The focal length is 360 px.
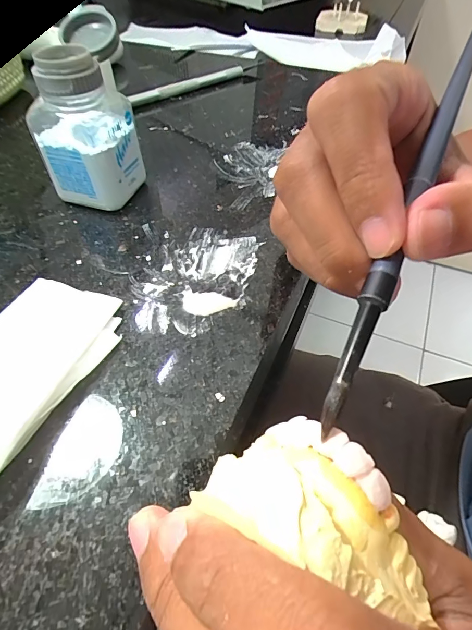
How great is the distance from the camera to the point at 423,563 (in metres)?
0.10

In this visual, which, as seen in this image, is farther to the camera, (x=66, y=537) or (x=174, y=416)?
(x=174, y=416)

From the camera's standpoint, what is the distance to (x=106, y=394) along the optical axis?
13.5 cm

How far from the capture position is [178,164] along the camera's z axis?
235 millimetres

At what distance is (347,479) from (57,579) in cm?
8.4

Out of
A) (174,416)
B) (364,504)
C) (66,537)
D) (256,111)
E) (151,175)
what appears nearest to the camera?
(364,504)

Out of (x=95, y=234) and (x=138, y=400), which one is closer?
(x=138, y=400)

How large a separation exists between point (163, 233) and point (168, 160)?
7.4 centimetres

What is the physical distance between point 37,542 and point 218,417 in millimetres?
64

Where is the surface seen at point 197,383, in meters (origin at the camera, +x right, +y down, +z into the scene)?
(-0.015, 0.026, 0.138)

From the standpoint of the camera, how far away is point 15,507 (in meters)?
0.11

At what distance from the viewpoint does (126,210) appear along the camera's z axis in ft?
0.67

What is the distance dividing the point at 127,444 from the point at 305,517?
72mm

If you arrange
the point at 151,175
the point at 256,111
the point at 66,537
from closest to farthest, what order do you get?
the point at 66,537
the point at 151,175
the point at 256,111

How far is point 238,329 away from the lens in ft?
0.51

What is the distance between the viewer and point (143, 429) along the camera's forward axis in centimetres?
12.7

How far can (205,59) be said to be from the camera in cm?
39.1

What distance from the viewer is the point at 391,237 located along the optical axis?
0.10 meters

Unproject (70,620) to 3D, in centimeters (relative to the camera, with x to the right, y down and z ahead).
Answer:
(-4.3, 8.0, 9.5)

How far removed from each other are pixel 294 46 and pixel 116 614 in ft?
1.81

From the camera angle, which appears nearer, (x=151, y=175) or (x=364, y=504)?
(x=364, y=504)

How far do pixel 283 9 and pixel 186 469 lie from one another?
60.3 cm

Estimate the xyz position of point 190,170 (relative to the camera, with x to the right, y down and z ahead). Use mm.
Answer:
(-29, -93, 232)
